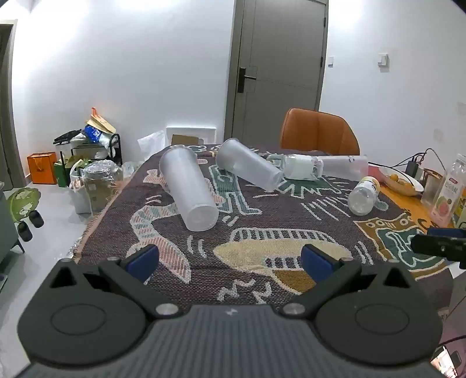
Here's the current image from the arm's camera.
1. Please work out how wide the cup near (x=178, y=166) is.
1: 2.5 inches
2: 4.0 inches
1: 2.5 inches
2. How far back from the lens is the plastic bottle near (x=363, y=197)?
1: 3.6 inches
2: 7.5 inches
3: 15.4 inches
3: 15.4 inches
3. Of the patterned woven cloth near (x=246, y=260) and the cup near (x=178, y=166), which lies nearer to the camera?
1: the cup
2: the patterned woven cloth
2: the patterned woven cloth
